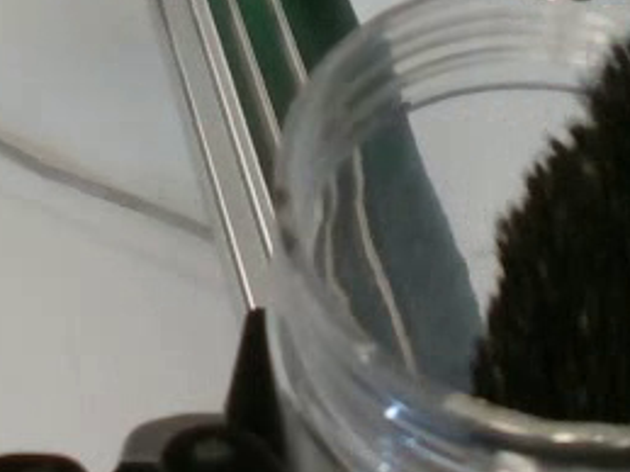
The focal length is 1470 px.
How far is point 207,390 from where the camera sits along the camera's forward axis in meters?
0.744

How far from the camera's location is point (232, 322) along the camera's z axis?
2.543 feet

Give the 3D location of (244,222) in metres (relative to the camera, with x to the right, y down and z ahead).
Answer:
(-0.036, -0.007, 0.745)

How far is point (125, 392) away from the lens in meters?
0.725

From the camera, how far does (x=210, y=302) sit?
2.552ft

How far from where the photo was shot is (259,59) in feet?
2.610

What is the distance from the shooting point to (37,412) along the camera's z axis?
0.698 m

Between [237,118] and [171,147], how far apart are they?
0.079m

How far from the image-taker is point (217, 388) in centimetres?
74.7

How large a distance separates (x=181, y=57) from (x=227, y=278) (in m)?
0.140

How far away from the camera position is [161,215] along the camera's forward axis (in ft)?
2.620

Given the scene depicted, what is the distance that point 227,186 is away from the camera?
2.516ft

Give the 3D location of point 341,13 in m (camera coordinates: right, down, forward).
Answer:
(0.017, -0.136, 0.894)

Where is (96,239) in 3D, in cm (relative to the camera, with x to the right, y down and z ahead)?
(-11.6, 0.2, 77.5)
